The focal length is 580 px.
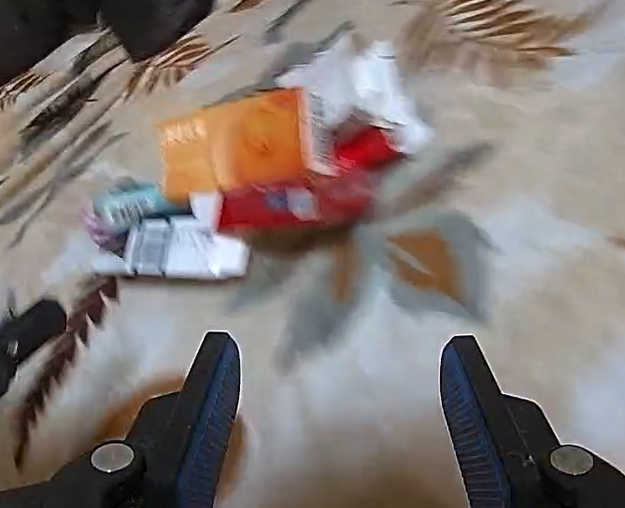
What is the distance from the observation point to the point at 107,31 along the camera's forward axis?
64.5 centimetres

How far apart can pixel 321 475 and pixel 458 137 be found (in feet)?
0.625

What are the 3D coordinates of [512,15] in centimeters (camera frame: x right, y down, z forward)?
(13.7, -16.2, 35.1)

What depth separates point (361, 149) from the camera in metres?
0.310

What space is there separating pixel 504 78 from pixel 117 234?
272 mm

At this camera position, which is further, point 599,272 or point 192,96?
point 192,96

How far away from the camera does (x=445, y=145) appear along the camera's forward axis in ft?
1.005

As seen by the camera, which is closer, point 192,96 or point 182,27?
point 192,96

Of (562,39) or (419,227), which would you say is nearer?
(419,227)

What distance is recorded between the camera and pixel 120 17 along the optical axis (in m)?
0.600

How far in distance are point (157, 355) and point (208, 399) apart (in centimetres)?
23.5

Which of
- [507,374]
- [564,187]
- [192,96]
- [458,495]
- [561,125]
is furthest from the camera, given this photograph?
[192,96]

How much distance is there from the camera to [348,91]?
0.304 meters

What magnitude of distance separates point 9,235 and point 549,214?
491 mm

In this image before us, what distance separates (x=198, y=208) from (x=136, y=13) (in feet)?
1.292

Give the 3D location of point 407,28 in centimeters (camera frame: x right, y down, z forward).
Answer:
(7.0, -16.7, 39.9)

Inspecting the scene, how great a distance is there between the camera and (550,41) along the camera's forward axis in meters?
0.321

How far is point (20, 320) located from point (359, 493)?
6.26 inches

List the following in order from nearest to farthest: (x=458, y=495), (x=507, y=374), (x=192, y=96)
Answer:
(x=458, y=495)
(x=507, y=374)
(x=192, y=96)

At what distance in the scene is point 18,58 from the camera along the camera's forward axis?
0.699 metres

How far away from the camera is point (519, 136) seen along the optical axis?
287mm

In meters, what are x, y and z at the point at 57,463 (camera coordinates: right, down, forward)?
(-0.151, 0.126, 0.301)

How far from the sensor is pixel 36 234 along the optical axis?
42.7 cm
